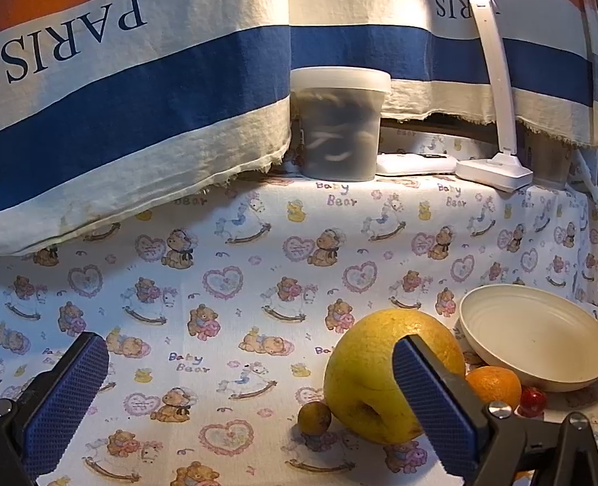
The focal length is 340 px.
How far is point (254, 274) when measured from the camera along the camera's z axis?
302mm

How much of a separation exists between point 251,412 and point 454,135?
443 millimetres

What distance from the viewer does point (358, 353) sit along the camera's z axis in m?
0.18

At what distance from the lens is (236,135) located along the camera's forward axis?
237mm

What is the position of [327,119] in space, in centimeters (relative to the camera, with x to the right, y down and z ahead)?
(2.8, -11.2, 29.5)

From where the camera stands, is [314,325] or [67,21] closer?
[67,21]

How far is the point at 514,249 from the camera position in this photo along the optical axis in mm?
373

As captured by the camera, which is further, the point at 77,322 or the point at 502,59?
the point at 502,59

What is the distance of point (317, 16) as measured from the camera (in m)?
0.32

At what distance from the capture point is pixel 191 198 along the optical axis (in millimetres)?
270

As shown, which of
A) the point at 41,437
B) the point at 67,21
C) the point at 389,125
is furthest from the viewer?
the point at 389,125

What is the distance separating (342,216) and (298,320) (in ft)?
0.35

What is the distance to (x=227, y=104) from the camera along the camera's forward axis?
0.744 feet

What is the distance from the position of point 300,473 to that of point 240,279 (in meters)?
0.18

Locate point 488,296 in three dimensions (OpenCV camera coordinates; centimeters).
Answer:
(23.2, 6.3, 35.8)

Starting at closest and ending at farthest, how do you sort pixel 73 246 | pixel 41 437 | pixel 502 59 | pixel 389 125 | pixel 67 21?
pixel 41 437
pixel 67 21
pixel 73 246
pixel 502 59
pixel 389 125

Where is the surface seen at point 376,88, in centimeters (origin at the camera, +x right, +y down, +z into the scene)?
(7.5, -13.9, 28.1)

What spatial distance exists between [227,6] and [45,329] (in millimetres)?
334

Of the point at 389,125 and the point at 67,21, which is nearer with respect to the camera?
the point at 67,21

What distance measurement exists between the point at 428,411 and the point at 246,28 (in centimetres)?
25.7

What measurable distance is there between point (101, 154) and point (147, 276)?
12.1 cm

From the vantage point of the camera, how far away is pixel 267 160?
26.5 centimetres

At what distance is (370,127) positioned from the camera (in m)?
0.30
